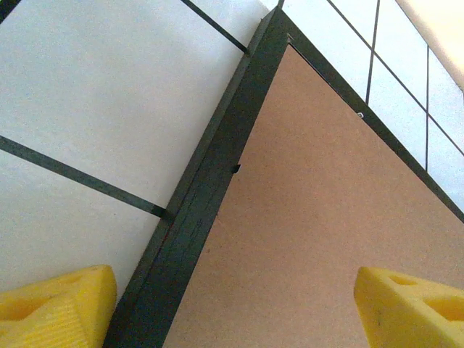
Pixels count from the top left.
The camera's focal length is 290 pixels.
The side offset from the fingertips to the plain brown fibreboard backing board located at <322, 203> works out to 5.2 cm right.
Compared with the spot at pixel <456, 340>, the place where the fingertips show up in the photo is higher.
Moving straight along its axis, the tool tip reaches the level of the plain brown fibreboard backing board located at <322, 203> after 7.4 cm.
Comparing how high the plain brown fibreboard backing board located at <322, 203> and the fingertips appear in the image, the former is higher.
